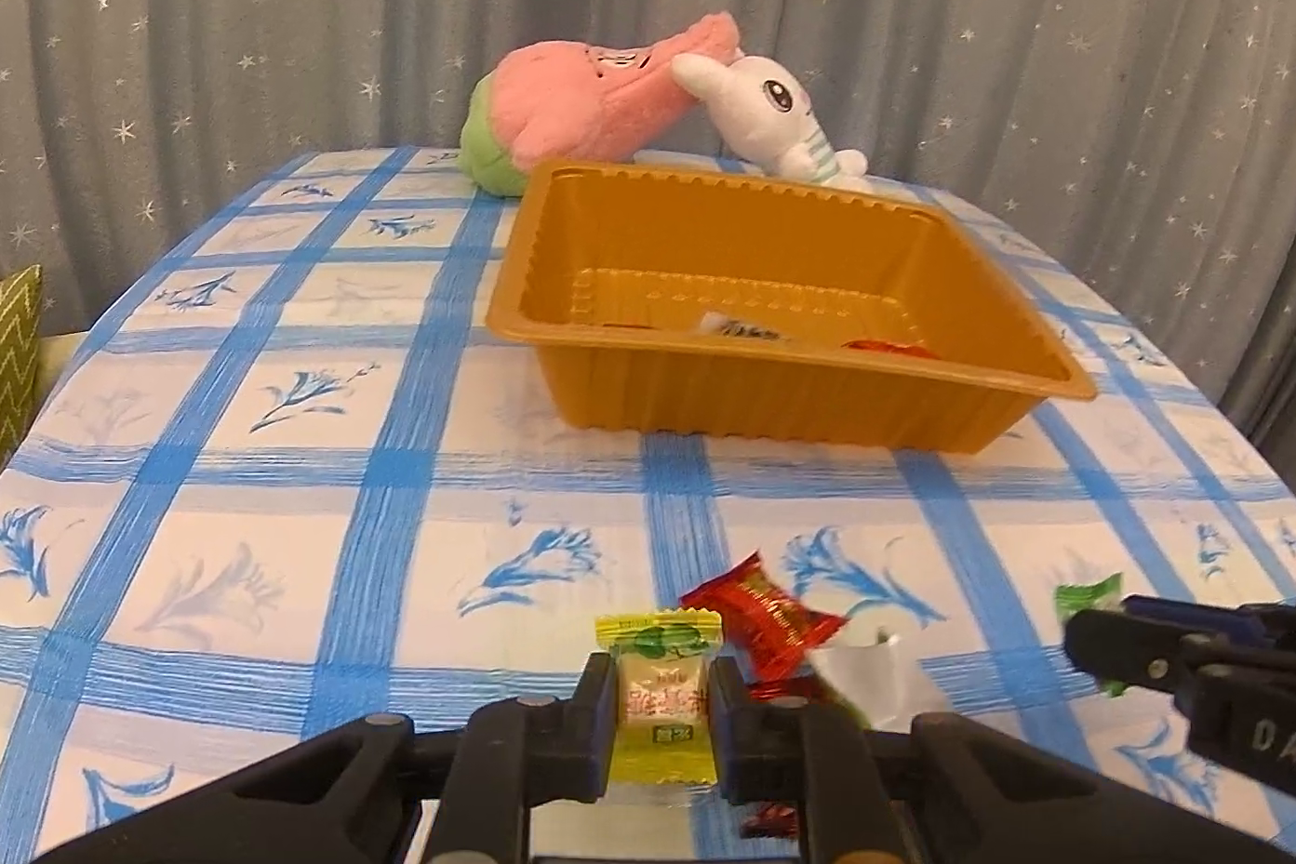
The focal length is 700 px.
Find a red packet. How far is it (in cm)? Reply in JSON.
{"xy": [765, 620], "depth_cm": 21.7}
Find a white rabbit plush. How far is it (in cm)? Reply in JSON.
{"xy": [759, 108], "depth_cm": 46.0}
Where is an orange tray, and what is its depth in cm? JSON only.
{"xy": [609, 246], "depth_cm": 40.9}
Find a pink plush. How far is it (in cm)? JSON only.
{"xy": [563, 99], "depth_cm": 45.0}
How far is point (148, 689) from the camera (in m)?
0.18
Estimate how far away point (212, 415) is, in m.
0.28
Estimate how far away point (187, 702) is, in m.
0.18
